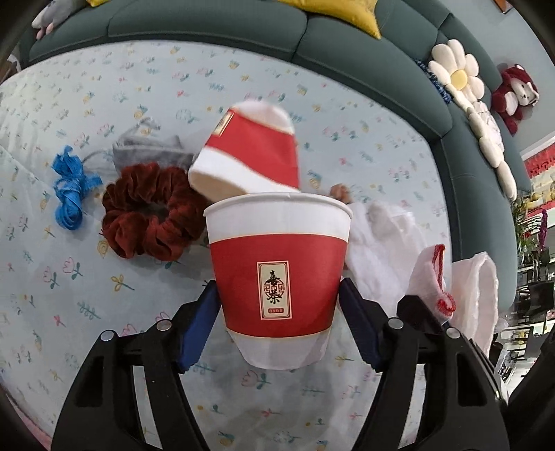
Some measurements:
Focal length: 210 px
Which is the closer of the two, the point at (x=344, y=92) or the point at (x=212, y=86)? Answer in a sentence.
Of the point at (x=344, y=92) and the point at (x=212, y=86), nearest the camera position is the point at (x=212, y=86).
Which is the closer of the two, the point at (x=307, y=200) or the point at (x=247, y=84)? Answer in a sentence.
Of the point at (x=307, y=200) and the point at (x=247, y=84), nearest the camera position is the point at (x=307, y=200).
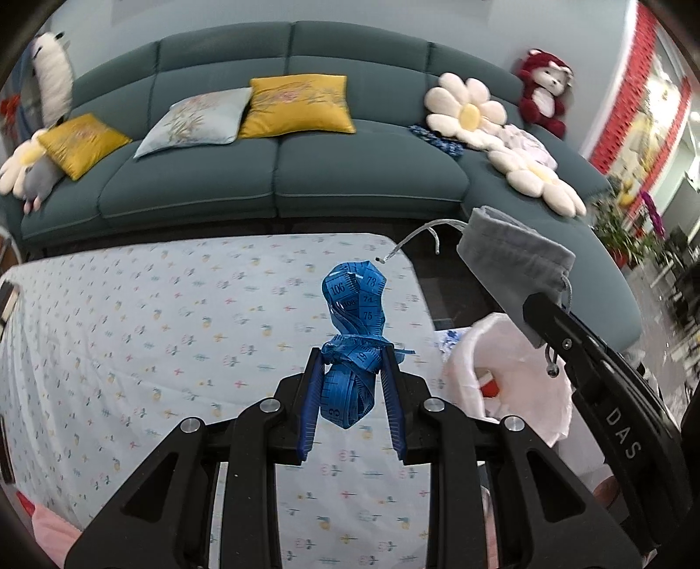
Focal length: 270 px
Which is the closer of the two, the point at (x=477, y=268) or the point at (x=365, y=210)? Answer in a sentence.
Of the point at (x=477, y=268) and the point at (x=365, y=210), nearest the camera position is the point at (x=477, y=268).
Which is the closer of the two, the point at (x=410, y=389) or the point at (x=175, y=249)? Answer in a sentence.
Of the point at (x=410, y=389) and the point at (x=175, y=249), nearest the camera position is the point at (x=410, y=389).
